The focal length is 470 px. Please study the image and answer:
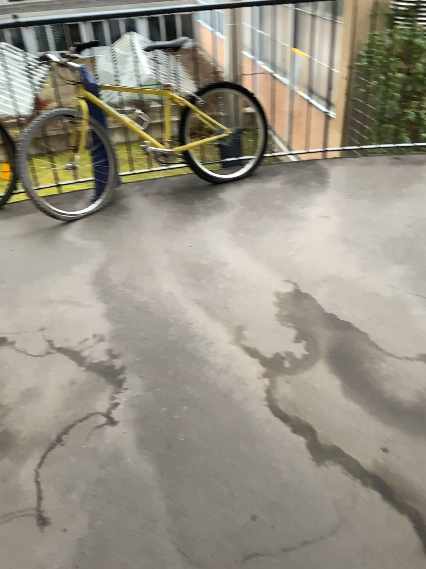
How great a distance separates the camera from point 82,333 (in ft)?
6.66

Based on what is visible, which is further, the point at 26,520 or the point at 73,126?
the point at 73,126

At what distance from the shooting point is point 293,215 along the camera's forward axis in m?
2.79

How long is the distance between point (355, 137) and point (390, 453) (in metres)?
2.47

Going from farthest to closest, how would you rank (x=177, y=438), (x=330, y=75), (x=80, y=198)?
(x=330, y=75), (x=80, y=198), (x=177, y=438)

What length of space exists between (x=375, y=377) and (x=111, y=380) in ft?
3.26

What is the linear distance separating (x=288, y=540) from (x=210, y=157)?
2413 mm

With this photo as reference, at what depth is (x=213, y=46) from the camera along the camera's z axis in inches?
117

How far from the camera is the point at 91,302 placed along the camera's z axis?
221 cm

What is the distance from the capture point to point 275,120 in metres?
3.21

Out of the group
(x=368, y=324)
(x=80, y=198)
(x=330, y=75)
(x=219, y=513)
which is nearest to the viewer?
(x=219, y=513)

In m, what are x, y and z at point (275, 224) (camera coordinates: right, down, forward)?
(0.36, -0.31, 2.71)

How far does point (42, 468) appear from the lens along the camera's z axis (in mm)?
1506

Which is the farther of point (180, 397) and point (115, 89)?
point (115, 89)

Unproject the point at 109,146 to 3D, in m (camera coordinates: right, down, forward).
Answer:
(-0.65, -0.82, 2.95)

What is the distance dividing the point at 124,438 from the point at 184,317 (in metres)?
0.64

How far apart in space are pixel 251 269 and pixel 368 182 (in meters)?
1.25

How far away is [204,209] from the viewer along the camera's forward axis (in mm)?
2916

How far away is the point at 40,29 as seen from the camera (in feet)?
8.85

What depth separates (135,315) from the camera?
2.12 meters

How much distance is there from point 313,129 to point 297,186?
0.49 meters

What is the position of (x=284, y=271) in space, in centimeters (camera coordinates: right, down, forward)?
(36, -4, 233)

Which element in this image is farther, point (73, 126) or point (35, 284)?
point (73, 126)
